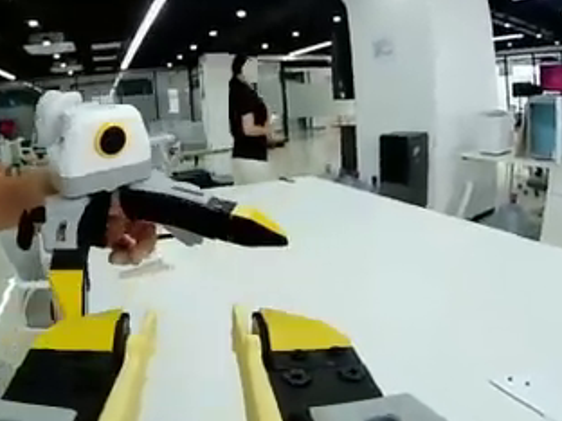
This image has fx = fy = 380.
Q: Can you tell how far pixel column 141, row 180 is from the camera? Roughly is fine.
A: 0.3 metres
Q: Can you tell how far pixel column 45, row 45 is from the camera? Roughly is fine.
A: 4.2 metres
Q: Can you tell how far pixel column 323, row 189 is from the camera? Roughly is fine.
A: 1.8 metres
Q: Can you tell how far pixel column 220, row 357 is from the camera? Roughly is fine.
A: 0.6 metres
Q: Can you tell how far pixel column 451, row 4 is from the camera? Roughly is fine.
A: 2.7 metres
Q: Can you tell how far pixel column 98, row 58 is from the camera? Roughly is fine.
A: 5.0 metres
